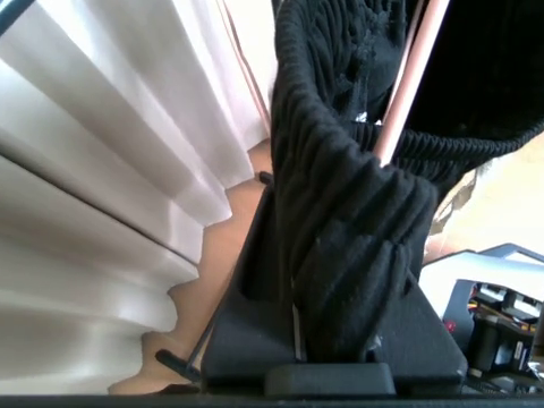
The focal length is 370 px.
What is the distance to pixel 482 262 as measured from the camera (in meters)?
1.024

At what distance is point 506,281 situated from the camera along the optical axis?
100.7cm

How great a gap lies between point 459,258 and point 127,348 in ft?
3.378

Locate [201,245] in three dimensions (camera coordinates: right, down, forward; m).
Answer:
(-0.254, 0.149, 1.338)

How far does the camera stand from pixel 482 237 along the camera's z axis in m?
1.272

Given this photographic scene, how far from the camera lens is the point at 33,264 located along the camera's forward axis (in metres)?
0.681

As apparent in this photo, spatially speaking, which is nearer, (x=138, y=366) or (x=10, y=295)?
(x=10, y=295)

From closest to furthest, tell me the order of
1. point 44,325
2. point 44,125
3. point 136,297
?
point 44,125, point 44,325, point 136,297

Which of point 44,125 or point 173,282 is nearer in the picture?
point 44,125

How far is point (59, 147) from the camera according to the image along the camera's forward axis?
61.7 centimetres

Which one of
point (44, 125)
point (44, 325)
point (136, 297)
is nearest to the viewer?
point (44, 125)

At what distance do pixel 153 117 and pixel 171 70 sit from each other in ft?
0.343

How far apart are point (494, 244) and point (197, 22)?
117.1cm

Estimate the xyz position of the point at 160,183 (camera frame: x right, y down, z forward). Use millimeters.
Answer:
(-285, -54, 952)

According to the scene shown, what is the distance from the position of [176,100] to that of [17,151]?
37.3cm

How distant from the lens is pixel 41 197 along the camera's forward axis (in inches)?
24.66

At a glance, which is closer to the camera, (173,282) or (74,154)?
(74,154)

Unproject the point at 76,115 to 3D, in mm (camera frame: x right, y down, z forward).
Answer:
(-330, -151, 630)

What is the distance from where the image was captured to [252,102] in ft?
3.977

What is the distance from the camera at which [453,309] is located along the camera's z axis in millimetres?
1018

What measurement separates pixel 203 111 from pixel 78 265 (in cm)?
46.6

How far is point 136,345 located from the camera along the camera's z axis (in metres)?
1.221

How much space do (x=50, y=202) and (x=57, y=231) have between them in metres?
0.077
